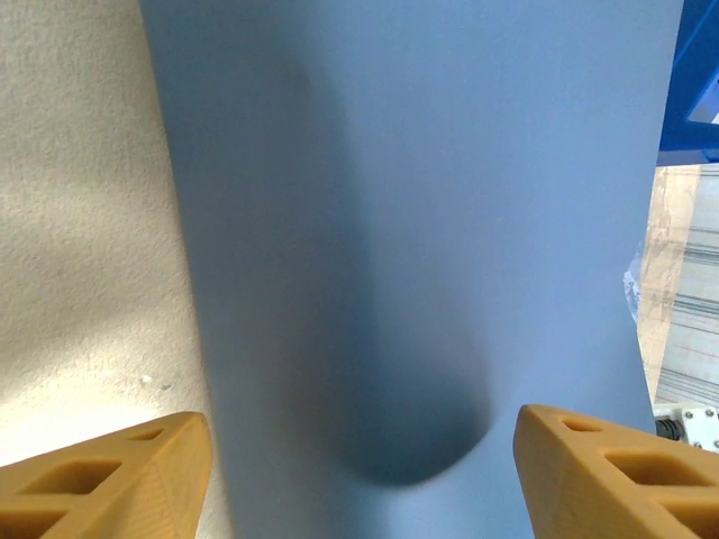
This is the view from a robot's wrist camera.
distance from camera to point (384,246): 8.4 centimetres
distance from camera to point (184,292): 12.4 centimetres
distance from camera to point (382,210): 8.2 centimetres
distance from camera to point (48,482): 6.8 centimetres
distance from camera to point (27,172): 9.5 centimetres
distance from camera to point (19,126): 9.2 centimetres
